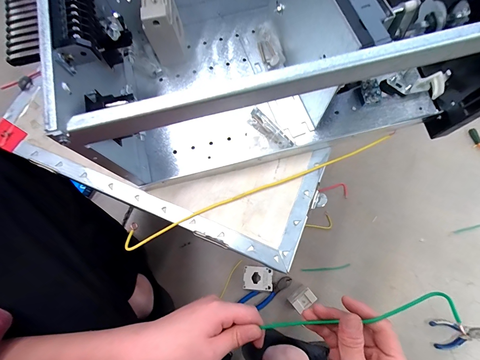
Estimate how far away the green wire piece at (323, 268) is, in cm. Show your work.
Edge pixels: (301, 271), (350, 265)
Actual size ~ 14.3 cm
Size in pixels = sqrt((350 - 301)**2 + (271 - 265)**2) = 49 px
Focal length ~ 260 px
Depth = focal length * actual size / size in pixels = 260 * 14.3 / 49 = 75.9 cm
